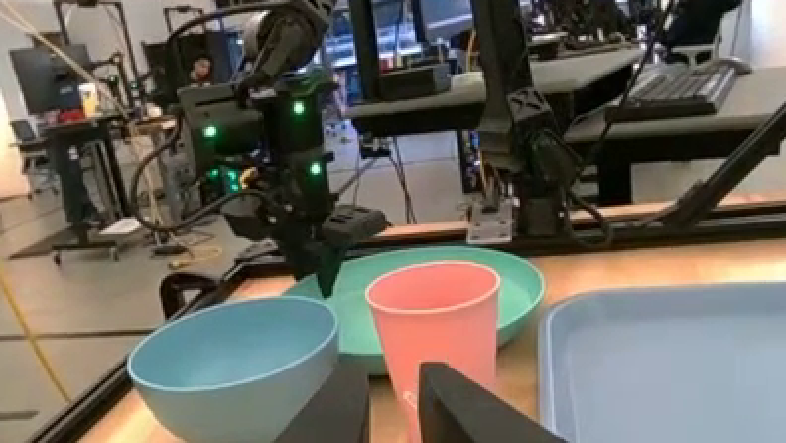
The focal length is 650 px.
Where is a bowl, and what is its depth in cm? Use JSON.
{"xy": [235, 364], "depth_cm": 52.5}
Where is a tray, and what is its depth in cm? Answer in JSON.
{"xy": [755, 394], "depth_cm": 42.1}
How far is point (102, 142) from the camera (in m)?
4.793
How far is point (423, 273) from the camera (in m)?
0.441
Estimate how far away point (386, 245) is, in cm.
84.3
